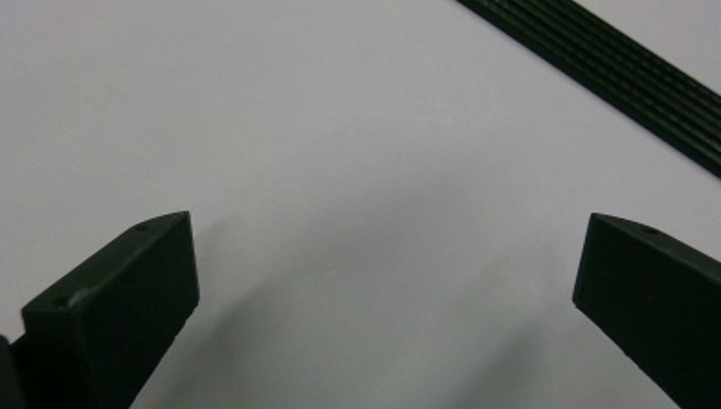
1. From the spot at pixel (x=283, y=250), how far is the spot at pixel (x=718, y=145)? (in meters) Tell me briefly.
Roughly 0.154 m in a straight line.
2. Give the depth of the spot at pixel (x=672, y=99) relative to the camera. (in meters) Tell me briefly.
0.150 m, roughly.
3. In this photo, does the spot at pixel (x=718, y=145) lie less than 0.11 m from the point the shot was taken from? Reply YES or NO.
NO
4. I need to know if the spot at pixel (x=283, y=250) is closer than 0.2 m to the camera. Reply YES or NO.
YES
